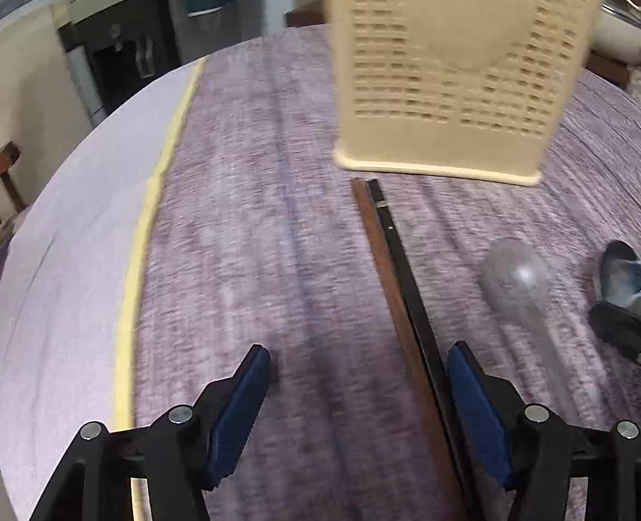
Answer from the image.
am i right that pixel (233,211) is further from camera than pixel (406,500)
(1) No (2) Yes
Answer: 2
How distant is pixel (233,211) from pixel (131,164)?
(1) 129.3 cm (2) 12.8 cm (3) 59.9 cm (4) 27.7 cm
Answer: 2
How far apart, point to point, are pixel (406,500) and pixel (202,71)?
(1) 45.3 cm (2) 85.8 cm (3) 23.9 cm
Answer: 1
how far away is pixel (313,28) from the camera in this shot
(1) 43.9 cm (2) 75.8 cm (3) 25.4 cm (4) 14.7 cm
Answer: 1
